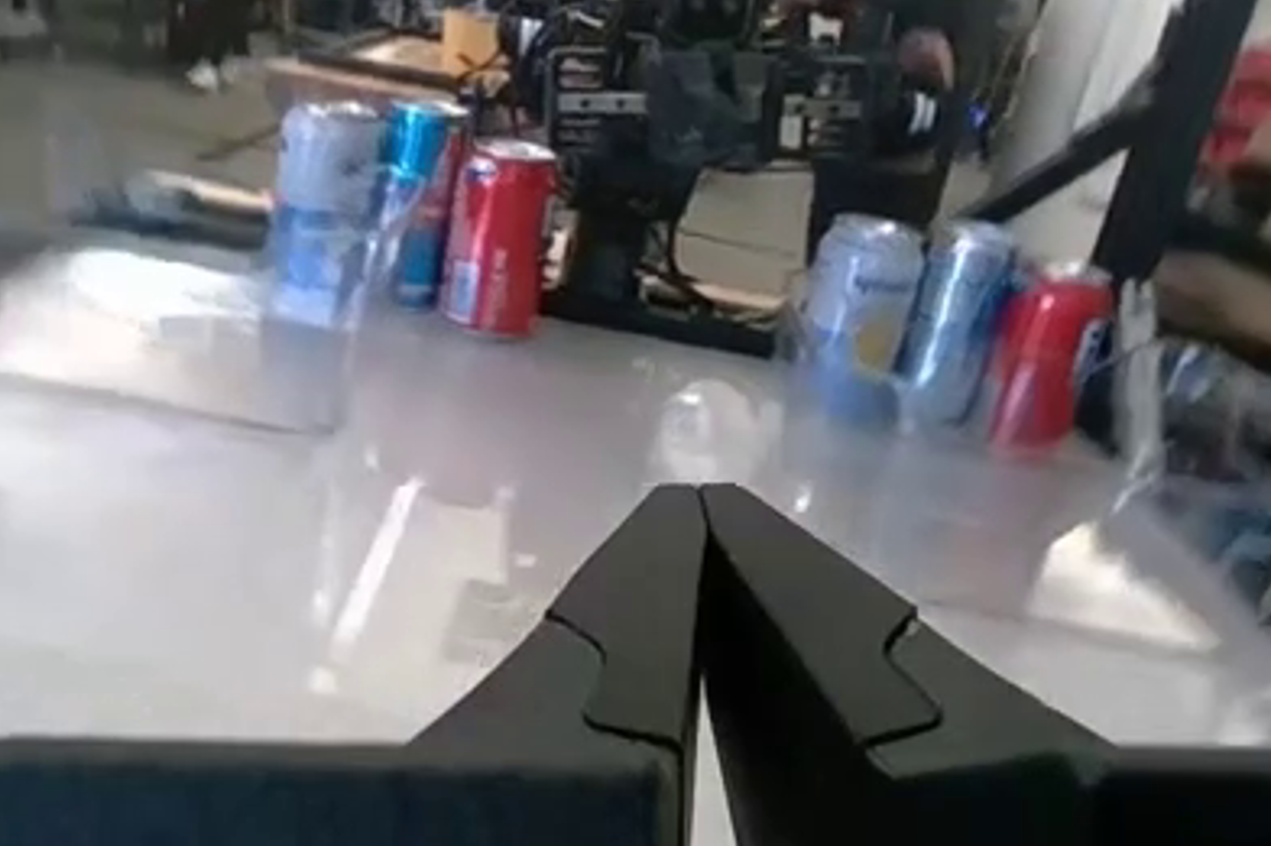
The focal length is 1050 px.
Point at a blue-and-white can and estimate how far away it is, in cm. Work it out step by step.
Position in the image: (971, 273)
Endpoints: (930, 421), (985, 225)
Span in the image = √((985 - 930)² + (421 - 225)²) = 204 px
Physical span ≈ 12.9 cm
Distance = focal length × physical span / span in the image = 1050 × 12.9 / 204 = 66.4 cm
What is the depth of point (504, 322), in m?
0.70
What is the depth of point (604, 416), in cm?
61.3
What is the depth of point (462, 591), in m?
0.42
